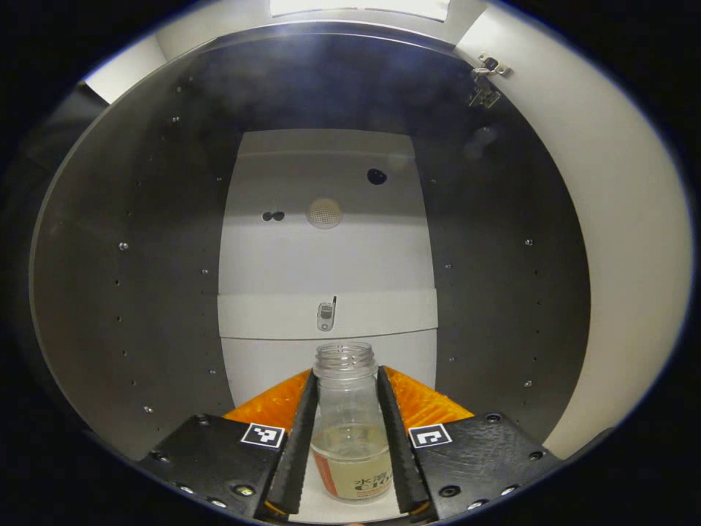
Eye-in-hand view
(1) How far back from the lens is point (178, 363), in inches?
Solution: Along the camera's viewing axis, point (178, 363) is 6.9 inches out.
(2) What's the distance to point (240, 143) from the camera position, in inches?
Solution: Point (240, 143) appears at a camera distance of 13.6 inches.
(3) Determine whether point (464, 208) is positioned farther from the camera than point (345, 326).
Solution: no
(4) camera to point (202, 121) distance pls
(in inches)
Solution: Point (202, 121) sits 8.0 inches from the camera.
